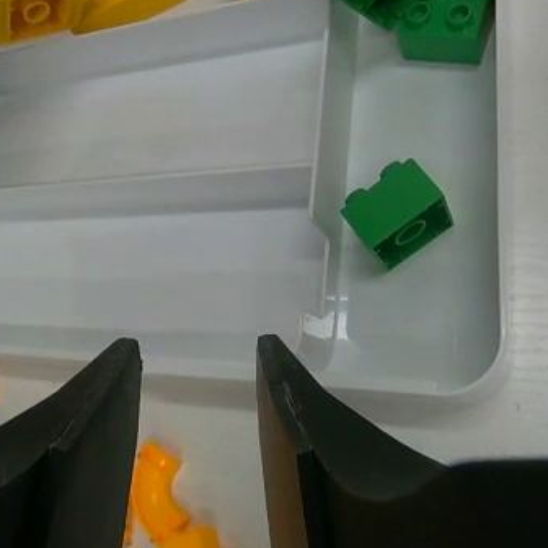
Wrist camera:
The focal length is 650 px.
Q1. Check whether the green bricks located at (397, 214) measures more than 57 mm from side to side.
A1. no

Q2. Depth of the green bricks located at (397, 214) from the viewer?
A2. 0.223 m

